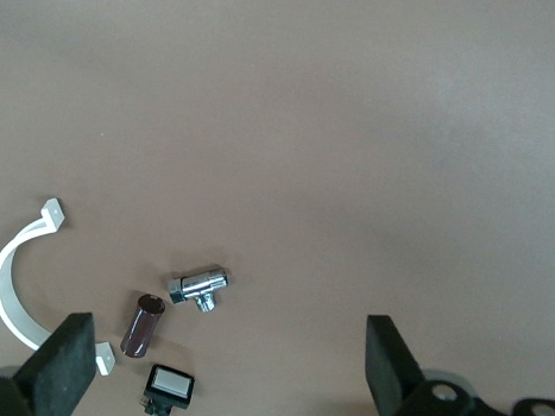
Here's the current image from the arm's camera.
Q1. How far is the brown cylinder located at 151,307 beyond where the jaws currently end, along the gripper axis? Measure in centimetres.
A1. 29.9

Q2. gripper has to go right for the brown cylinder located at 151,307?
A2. No.

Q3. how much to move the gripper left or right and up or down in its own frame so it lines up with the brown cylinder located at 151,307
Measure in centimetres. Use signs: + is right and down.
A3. (-10.1, 10.8)

